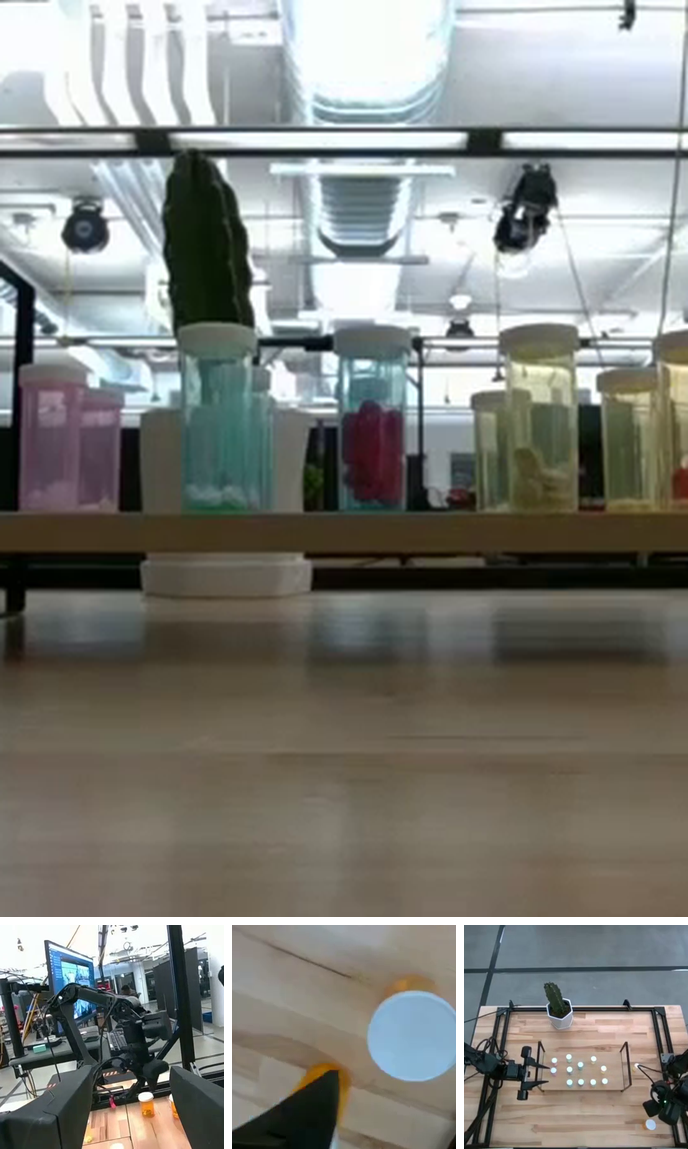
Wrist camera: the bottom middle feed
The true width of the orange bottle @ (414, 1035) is 45 mm.
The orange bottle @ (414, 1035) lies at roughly 127 mm from the camera.
